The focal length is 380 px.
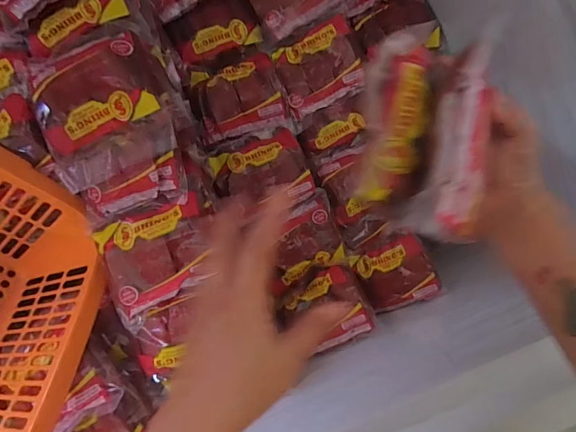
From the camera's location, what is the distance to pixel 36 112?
41.4 cm

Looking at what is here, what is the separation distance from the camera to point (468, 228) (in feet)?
0.833

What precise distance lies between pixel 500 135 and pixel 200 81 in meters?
0.386

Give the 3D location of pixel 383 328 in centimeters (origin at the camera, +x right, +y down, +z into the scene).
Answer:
(13.0, 15.2, 52.2)

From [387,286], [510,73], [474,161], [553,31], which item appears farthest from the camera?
[387,286]

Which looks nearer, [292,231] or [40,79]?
[40,79]

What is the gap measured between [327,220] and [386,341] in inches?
6.98

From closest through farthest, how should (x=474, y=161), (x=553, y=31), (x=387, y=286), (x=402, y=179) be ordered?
(x=474, y=161)
(x=402, y=179)
(x=553, y=31)
(x=387, y=286)

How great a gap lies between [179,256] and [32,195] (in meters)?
0.186

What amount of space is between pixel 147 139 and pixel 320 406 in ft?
1.134

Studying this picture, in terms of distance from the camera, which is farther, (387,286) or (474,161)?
(387,286)

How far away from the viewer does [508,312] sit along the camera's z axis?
41.7cm

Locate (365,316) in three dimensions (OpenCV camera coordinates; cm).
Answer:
(10.7, 13.8, 52.9)

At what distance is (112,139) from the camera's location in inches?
16.29

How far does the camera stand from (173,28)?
1.750 ft

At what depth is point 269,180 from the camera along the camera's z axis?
52.0 centimetres

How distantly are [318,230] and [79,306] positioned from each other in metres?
0.307

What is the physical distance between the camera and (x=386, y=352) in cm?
46.6

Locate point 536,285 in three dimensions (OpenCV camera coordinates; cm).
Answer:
(19.4, 5.4, 29.9)

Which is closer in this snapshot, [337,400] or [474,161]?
[474,161]

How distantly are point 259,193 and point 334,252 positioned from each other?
13.8cm

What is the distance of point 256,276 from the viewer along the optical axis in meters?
0.245

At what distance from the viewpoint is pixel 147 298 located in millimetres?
417
